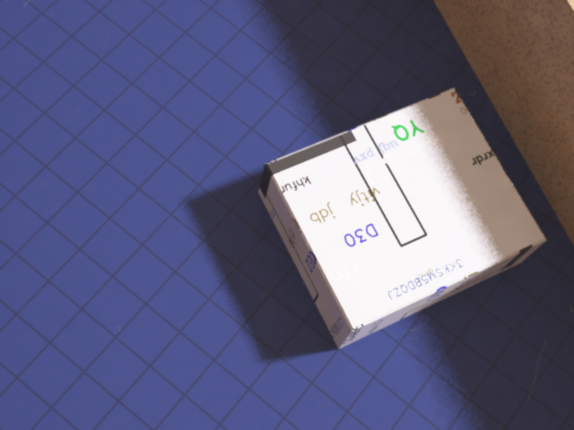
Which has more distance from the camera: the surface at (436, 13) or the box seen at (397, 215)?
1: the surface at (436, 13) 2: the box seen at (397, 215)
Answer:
1
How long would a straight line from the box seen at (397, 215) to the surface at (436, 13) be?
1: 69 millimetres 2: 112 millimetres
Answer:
2
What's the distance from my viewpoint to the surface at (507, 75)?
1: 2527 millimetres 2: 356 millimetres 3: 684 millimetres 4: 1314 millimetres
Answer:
2
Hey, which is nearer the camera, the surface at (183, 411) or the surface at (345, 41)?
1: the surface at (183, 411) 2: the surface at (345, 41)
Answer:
1
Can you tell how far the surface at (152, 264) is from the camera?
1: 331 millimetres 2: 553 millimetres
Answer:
1
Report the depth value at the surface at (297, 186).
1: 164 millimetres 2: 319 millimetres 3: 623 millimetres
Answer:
2
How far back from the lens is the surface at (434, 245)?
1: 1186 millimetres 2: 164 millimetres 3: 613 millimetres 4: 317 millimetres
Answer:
4
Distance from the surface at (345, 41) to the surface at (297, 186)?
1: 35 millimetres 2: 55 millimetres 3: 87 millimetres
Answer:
3
